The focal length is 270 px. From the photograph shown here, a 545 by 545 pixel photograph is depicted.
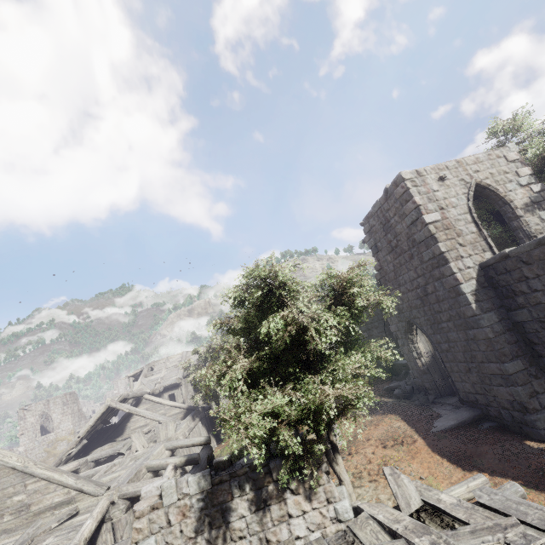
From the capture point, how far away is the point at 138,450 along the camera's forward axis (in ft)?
49.0

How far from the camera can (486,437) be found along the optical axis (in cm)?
927

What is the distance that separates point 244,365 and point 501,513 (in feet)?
17.0

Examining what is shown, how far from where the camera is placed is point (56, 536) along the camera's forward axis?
8.72 m

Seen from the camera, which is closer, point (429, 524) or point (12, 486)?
point (429, 524)

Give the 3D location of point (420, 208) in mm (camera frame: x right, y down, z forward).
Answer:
(5884, -2560, 10852)

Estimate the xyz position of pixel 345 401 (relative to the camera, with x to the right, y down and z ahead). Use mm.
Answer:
(1681, 2979, 6293)

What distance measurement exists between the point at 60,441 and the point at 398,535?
149 feet

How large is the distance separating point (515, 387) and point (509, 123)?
11873 millimetres

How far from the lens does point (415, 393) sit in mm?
14359

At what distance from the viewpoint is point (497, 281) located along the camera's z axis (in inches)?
384

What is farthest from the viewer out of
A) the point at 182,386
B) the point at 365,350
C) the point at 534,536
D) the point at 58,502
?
the point at 182,386

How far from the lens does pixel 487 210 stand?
507 inches

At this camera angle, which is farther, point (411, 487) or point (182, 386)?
point (182, 386)

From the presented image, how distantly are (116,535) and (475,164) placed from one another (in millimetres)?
19888

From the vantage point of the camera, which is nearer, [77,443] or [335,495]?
[335,495]

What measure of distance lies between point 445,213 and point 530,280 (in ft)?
11.9

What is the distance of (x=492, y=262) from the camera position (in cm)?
969

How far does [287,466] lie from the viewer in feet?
21.1

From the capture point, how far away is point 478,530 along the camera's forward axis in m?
3.90

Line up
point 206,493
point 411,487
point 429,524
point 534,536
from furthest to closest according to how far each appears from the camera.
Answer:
point 206,493 > point 411,487 > point 429,524 > point 534,536

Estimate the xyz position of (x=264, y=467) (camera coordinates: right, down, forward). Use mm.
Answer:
(-202, 4880, 6805)

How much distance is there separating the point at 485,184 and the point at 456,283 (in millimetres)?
4825
